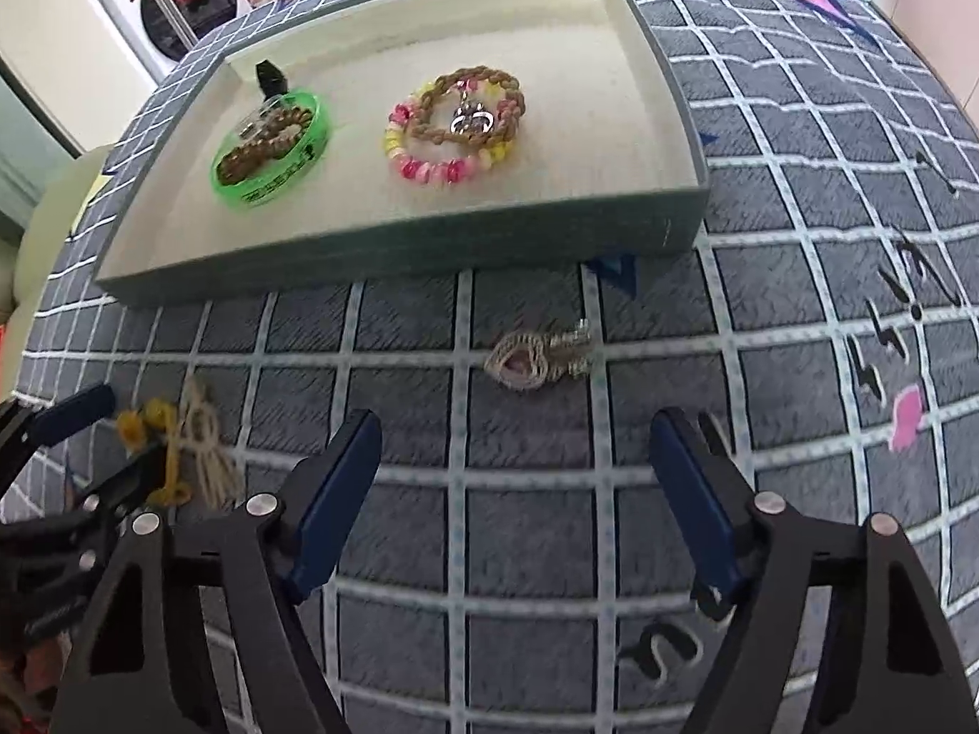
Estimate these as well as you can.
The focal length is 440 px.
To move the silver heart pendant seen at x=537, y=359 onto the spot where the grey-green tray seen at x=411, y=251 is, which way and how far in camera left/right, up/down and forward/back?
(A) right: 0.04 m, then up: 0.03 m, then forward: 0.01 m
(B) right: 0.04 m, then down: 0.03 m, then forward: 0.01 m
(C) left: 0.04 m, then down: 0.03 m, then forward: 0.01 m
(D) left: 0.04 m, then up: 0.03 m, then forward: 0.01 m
D
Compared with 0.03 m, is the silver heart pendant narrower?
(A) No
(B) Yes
B
